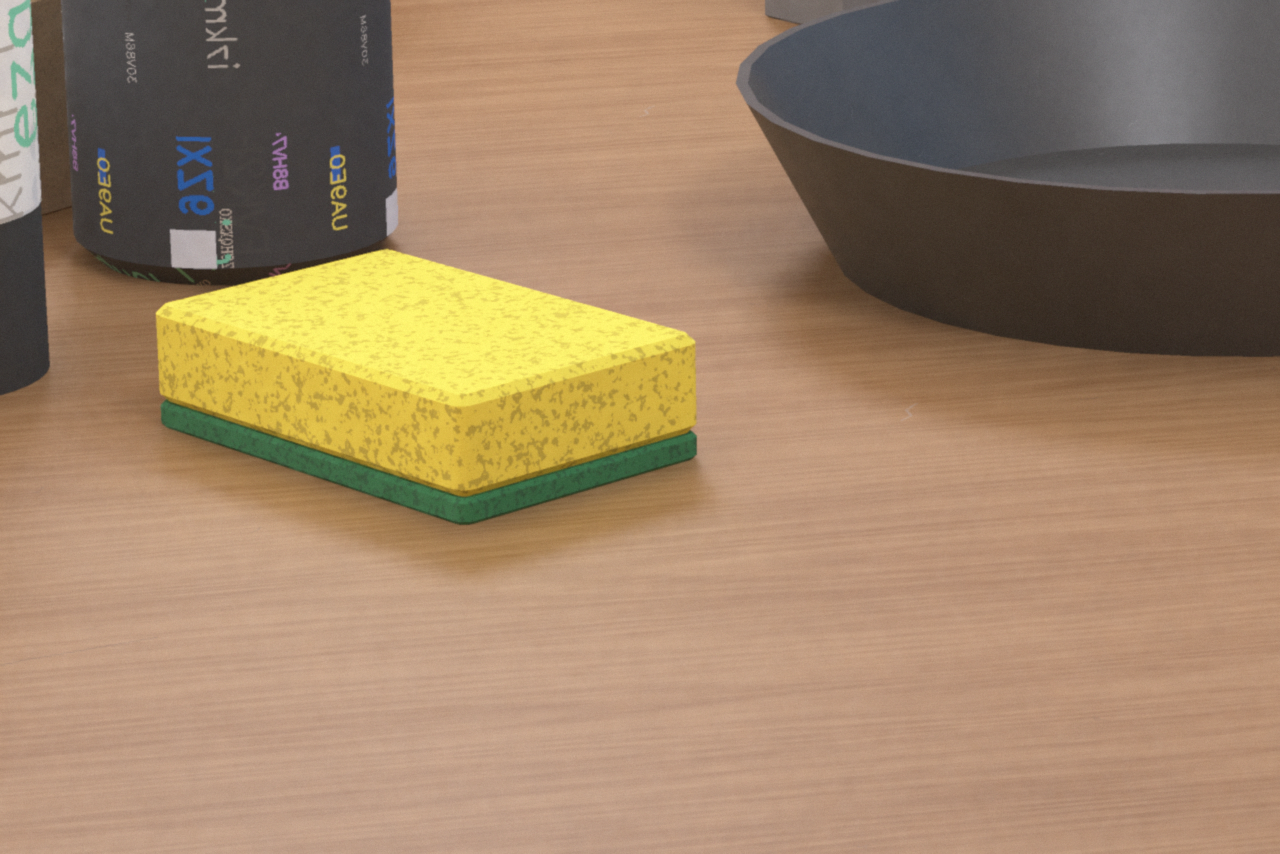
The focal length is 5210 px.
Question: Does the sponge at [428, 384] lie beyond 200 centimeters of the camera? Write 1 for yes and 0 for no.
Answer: 0

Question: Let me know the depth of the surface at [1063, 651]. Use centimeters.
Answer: 101.1

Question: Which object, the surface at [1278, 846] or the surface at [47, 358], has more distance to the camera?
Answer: surface at [47, 358]

